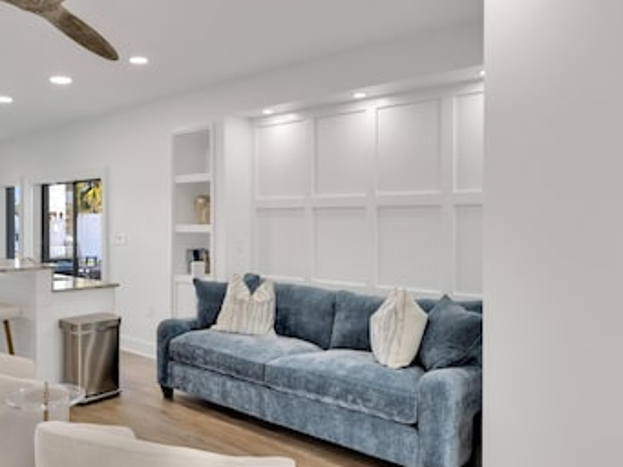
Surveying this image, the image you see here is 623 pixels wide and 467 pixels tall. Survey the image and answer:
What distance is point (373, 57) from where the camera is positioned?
4590mm

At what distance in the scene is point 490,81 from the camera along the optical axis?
10.3 feet

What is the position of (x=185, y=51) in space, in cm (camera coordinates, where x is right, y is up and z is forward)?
(-101, 144, 456)

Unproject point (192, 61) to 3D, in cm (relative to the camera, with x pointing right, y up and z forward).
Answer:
(-101, 144, 482)

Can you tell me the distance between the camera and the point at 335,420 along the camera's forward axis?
3674 mm

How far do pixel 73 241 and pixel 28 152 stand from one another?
168cm

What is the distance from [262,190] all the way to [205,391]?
2.08 m

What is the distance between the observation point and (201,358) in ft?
14.6

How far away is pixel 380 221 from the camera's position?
4.86 metres

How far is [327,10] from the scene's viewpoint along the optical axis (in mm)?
3844

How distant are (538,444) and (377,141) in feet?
8.84

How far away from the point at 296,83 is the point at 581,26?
257 cm

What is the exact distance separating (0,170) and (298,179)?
5898 mm

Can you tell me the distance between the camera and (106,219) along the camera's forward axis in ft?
22.2

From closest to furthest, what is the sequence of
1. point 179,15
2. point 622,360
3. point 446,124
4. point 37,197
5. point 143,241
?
point 622,360
point 179,15
point 446,124
point 143,241
point 37,197

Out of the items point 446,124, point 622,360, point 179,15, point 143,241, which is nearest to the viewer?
point 622,360

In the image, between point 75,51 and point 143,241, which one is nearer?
point 75,51

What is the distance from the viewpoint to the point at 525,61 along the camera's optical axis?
304 cm

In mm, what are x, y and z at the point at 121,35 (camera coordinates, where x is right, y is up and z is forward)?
(-1378, 1433, 4087)

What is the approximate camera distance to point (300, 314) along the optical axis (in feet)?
15.5

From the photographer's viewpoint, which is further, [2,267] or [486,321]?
[2,267]

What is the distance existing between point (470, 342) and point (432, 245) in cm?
112
